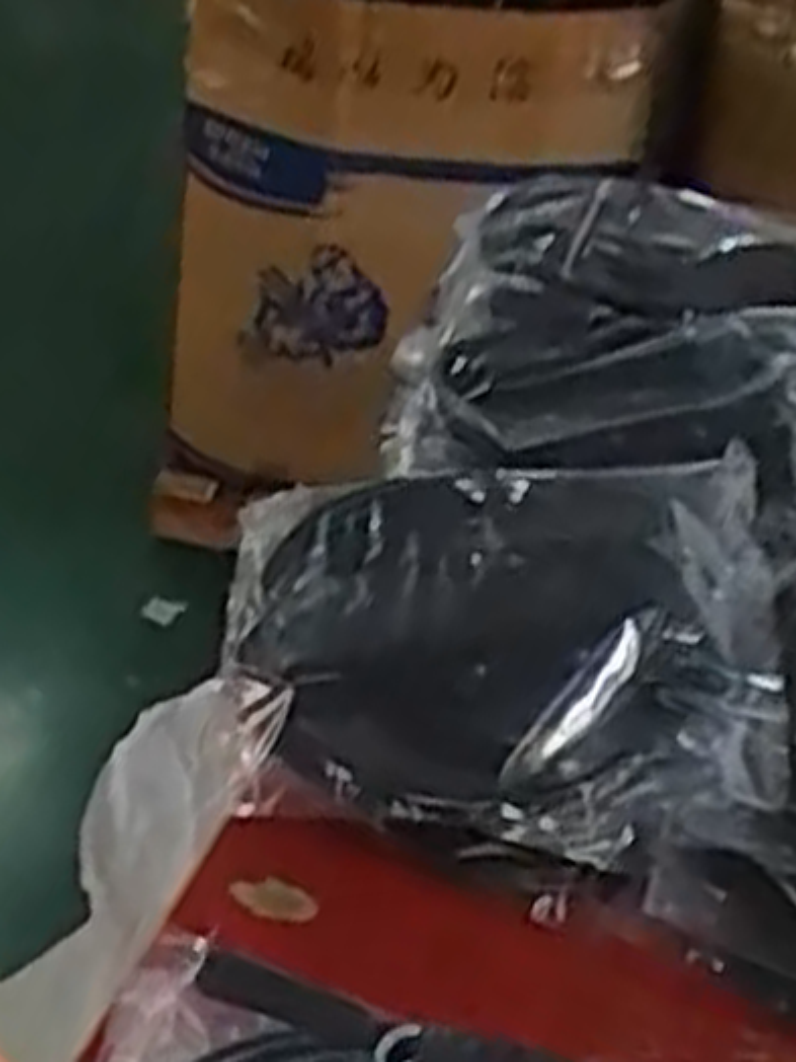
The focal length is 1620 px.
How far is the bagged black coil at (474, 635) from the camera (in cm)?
85.4
